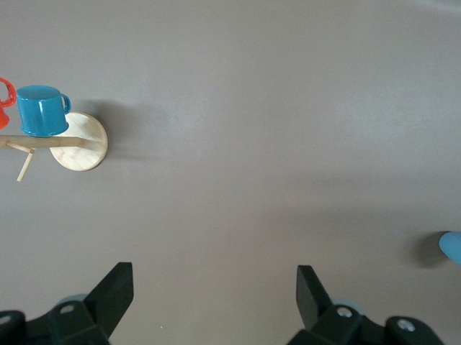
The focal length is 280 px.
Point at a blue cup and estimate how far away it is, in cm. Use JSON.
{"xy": [44, 111], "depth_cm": 47.2}
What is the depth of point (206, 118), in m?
0.616
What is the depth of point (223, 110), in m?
0.612
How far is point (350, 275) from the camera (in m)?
0.649
